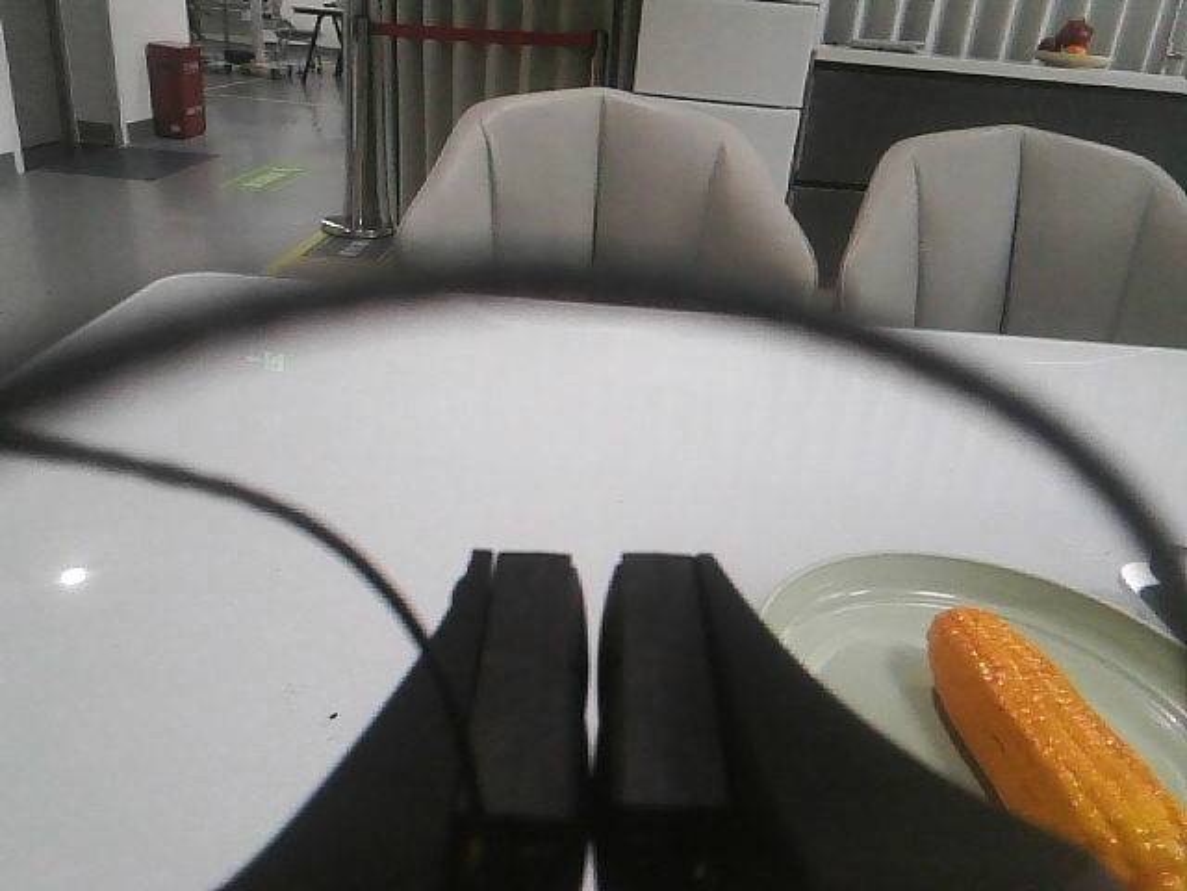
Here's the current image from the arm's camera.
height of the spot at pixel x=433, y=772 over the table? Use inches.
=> 7.9 inches
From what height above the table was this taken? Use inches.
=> 10.1 inches
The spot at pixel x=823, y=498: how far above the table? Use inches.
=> 0.0 inches
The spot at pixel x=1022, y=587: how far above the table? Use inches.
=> 1.0 inches
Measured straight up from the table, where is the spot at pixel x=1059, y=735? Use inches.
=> 1.7 inches
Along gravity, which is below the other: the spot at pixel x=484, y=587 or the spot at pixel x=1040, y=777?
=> The spot at pixel x=1040, y=777
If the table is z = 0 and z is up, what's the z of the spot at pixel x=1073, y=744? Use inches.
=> 1.7 inches
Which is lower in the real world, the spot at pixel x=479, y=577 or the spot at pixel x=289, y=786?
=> The spot at pixel x=289, y=786
